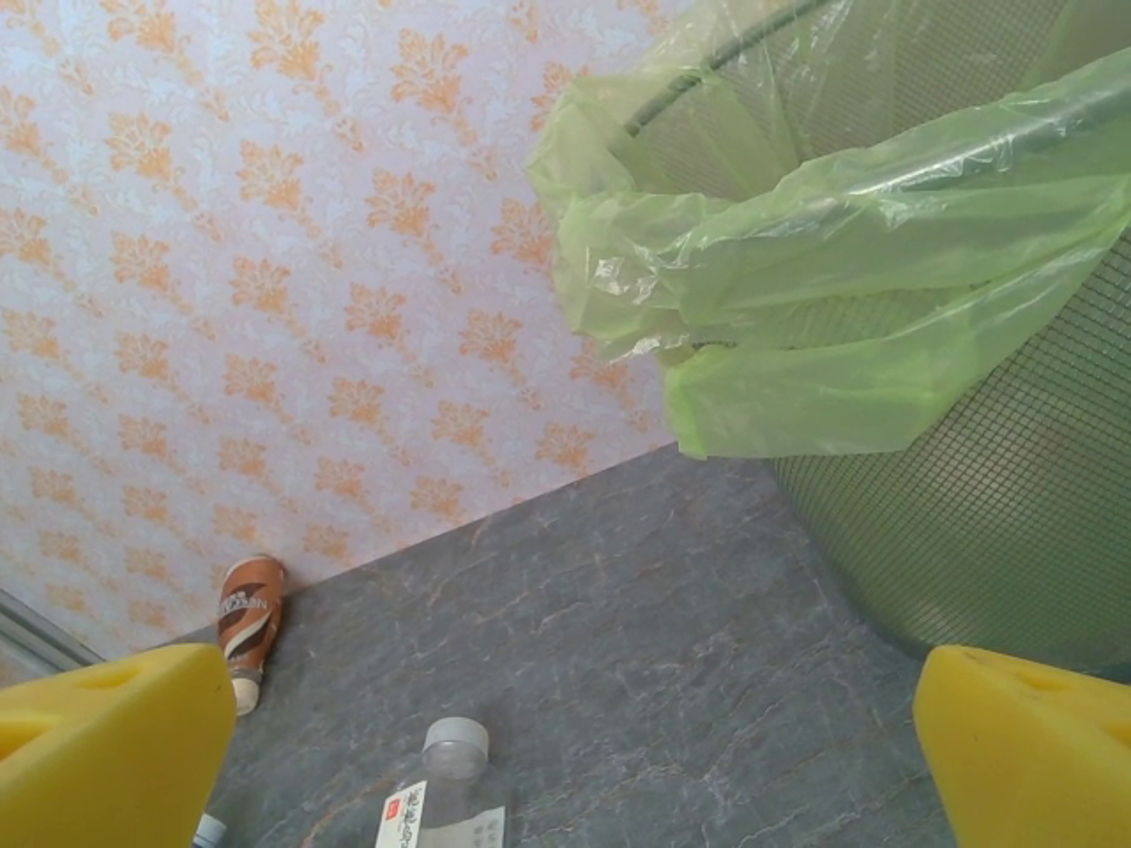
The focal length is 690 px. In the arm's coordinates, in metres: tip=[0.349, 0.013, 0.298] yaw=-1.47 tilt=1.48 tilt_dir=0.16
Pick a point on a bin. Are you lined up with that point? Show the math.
Bin: pixel (990, 513)
Where the gripper would land if lowered straight down: below the image
Error right in the image ≈ 0.090 m
Error up in the image ≈ 0.130 m
Image right, in the arm's axes = (cos(yaw), sin(yaw)) = (cos(-1.47), sin(-1.47)) = (0.101, -0.995)
Image up, in the arm's axes = (-sin(yaw), cos(yaw)) = (0.995, 0.101)
Move = error right * image right + error up * image up = 0.090 * (0.101, -0.995) + 0.130 * (0.995, 0.101) = (0.138, -0.076) m
Target = tip + move = (0.349, 0.013) + (0.138, -0.076) = (0.487, -0.063) m
Distance to move = sqrt(0.138^2 + (-0.076)^2) = 0.158 m
Lined up (within 0.02 m)? 0.158 >= 0.02, so no
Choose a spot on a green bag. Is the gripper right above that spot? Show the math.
Green bag: pixel (796, 301)
Where the gripper would land if lowered straight down: below the image
Error right in the image ≈ 0.056 m
Error up in the image ≈ 0.116 m
Image right, in the arm's axes = (cos(yaw), sin(yaw)) = (cos(-1.47), sin(-1.47)) = (0.101, -0.995)
Image up, in the arm's axes = (-sin(yaw), cos(yaw)) = (0.995, 0.101)
Move = error right * image right + error up * image up = 0.056 * (0.101, -0.995) + 0.116 * (0.995, 0.101) = (0.121, -0.044) m
Target = tip + move = (0.349, 0.013) + (0.121, -0.044) = (0.470, -0.031) m
Distance to move = sqrt(0.121^2 + (-0.044)^2) = 0.129 m
Lined up (within 0.02 m)? 0.129 >= 0.02, so no
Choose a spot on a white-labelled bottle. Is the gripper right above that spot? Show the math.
White-labelled bottle: pixel (451, 778)
Where the gripper would land if lowered straight down: below the image
Error right in the image ≈ -0.245 m
Error up in the image ≈ 0.193 m
Image right, in the arm's axes = (cos(yaw), sin(yaw)) = (cos(-1.47), sin(-1.47)) = (0.101, -0.995)
Image up, in the arm's axes = (-sin(yaw), cos(yaw)) = (0.995, 0.101)
Move = error right * image right + error up * image up = -0.245 * (0.101, -0.995) + 0.193 * (0.995, 0.101) = (0.167, 0.263) m
Target = tip + move = (0.349, 0.013) + (0.167, 0.263) = (0.516, 0.276) m
Distance to move = sqrt(0.167^2 + 0.263^2) = 0.312 m
Lined up (within 0.02 m)? 0.312 >= 0.02, so no
